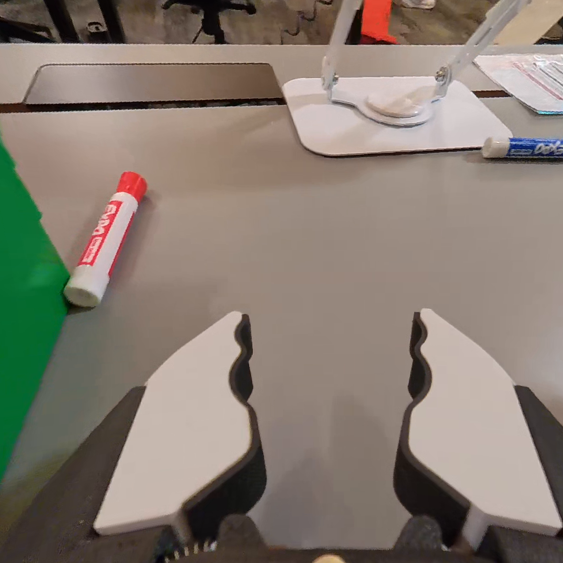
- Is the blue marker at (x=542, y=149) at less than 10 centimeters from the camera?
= No
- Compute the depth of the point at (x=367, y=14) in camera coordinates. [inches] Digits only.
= 103.0
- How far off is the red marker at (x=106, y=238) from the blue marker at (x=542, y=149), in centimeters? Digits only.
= 38.7
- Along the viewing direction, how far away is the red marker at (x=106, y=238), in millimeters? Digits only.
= 255
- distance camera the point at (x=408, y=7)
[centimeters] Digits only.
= 336.0
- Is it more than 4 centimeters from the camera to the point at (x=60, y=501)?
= Yes
